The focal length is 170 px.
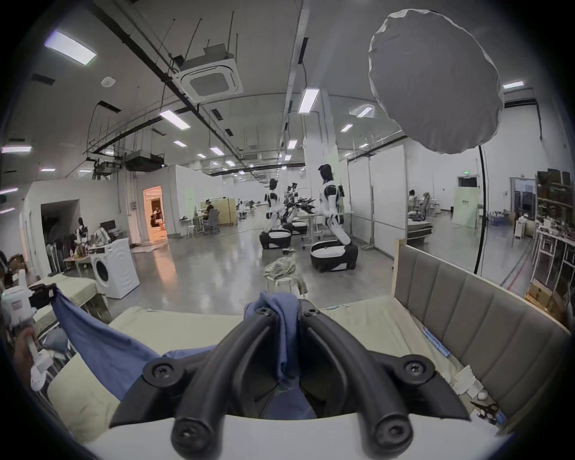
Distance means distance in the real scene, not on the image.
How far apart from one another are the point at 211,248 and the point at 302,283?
151.15 inches

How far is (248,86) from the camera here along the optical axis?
174.16 inches

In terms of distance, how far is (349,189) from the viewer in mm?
4012

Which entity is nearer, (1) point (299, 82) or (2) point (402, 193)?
(2) point (402, 193)

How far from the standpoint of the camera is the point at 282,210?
12.686ft

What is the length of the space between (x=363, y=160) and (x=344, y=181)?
1.12 m

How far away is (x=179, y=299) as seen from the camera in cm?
195.3

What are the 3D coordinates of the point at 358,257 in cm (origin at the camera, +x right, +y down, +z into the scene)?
(128.0, 48.8, 289.1)

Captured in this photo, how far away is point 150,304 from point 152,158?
243.37 inches

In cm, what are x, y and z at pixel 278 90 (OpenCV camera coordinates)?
(-32.3, -514.3, 488.3)

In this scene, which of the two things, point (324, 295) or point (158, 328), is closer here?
point (158, 328)

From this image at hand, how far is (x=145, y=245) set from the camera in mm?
5287

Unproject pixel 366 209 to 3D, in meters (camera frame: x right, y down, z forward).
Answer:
(1.647, -0.445, 3.317)

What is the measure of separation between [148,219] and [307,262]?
749.8 centimetres

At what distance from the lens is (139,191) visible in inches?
223.05

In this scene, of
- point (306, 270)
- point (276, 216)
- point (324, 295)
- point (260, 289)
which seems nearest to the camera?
point (324, 295)

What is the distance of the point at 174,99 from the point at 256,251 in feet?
17.79

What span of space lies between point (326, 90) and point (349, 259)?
6.39m

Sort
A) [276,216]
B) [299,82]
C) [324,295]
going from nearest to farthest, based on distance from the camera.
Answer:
[324,295]
[276,216]
[299,82]

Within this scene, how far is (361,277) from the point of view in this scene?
217.5 centimetres

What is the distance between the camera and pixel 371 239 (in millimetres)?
3183

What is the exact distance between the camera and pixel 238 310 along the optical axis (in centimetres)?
175.8

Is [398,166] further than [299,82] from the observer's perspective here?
No
